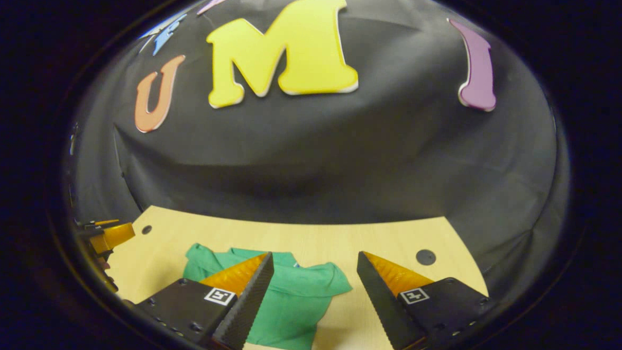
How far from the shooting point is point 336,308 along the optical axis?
0.648 feet

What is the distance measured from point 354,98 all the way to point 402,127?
0.118 meters

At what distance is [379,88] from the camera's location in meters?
0.259

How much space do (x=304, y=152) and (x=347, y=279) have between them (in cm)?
30.6

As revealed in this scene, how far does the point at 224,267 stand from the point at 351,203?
0.347m

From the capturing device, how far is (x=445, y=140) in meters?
0.284

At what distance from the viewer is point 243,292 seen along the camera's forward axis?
7.1cm

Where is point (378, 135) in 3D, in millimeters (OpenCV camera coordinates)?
(135, -91, 316)

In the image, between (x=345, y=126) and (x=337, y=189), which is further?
(x=337, y=189)

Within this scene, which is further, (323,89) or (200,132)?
(200,132)

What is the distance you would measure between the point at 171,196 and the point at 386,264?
76.1 cm

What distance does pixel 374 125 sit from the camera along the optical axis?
30.5 cm

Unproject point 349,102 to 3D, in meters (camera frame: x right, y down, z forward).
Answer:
(0.071, -0.156, 0.288)

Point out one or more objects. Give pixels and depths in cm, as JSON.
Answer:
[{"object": "shirt", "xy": [292, 301], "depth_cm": 21.0}]

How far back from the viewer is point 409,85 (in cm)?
23.9

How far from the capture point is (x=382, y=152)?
334 millimetres

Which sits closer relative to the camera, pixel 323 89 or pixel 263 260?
pixel 263 260

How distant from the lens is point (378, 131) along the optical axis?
0.310 m
